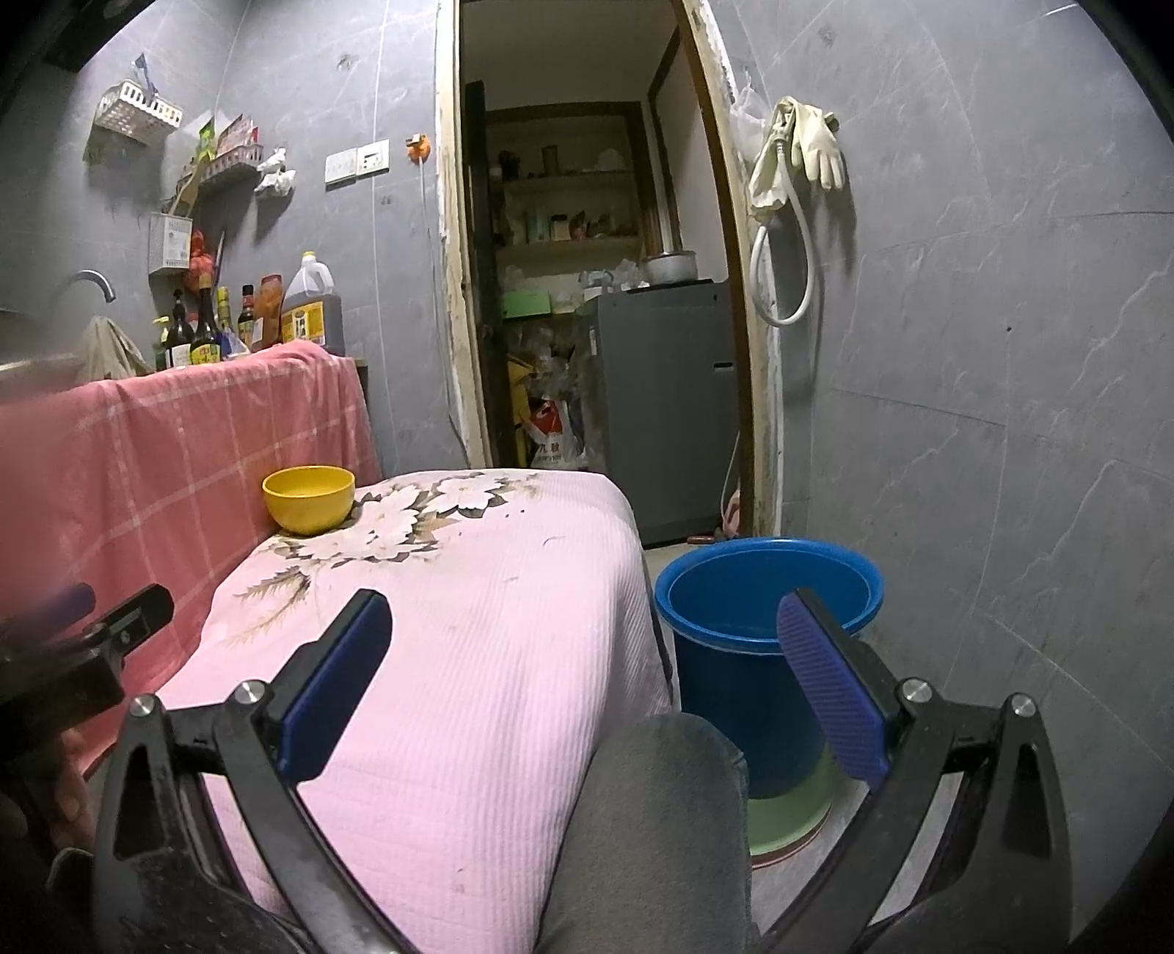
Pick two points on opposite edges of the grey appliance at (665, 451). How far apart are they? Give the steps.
Real span ≈ 83.8 cm
Edge pixels: (649, 288), (674, 540)
Apparent span = √((674 − 649)² + (540 − 288)²) = 253 px
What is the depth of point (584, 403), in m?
1.815
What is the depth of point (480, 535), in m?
0.482
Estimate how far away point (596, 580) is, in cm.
36.8
